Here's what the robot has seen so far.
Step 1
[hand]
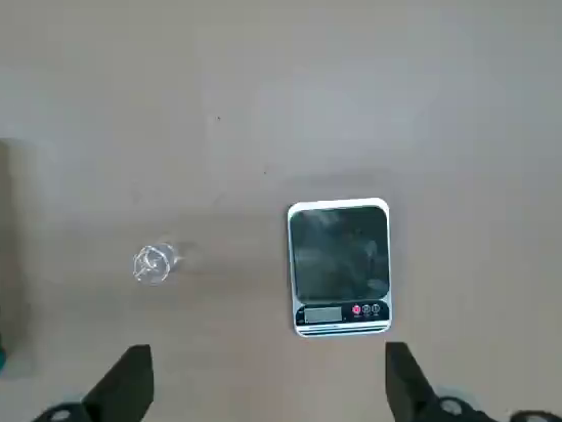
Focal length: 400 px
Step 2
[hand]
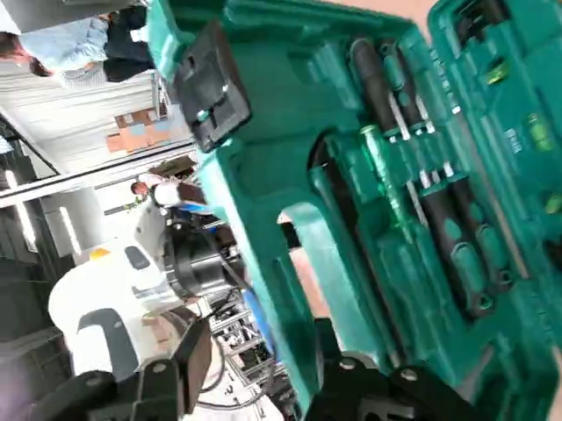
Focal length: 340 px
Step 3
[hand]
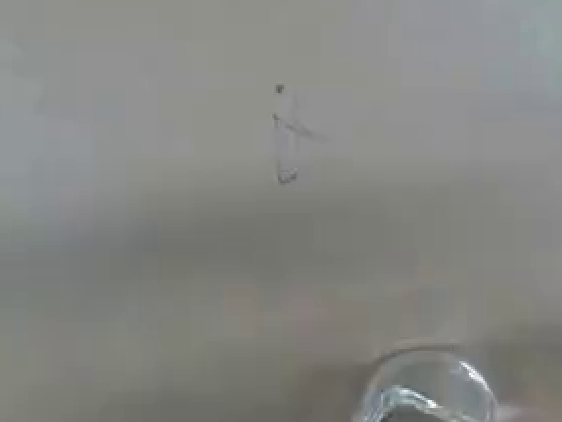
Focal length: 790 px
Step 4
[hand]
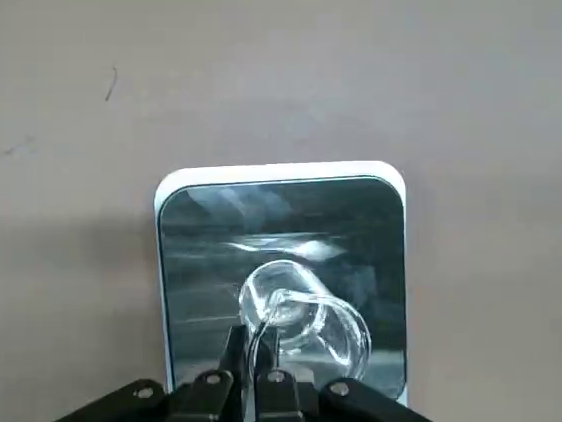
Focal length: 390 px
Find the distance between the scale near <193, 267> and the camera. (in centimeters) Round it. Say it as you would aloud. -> twenty-two centimetres
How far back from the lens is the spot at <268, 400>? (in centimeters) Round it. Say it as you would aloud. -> ten centimetres
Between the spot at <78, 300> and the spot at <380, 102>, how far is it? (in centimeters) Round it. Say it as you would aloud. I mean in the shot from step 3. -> twelve centimetres
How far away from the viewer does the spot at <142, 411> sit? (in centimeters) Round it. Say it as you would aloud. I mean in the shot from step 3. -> twenty-seven centimetres
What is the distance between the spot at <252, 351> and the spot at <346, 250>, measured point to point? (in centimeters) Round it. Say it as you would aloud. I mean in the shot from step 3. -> five centimetres
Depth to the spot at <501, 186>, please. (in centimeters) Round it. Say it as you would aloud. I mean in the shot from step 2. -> twenty-eight centimetres
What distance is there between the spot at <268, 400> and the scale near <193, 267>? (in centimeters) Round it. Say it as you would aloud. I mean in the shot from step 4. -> thirteen centimetres
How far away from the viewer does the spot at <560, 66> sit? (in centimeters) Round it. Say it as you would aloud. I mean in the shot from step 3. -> twenty-three centimetres
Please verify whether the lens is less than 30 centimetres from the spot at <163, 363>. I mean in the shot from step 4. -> yes
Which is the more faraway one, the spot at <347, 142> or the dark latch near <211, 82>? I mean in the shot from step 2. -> the spot at <347, 142>
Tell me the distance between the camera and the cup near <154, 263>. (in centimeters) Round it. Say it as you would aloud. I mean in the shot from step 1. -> fifty-nine centimetres
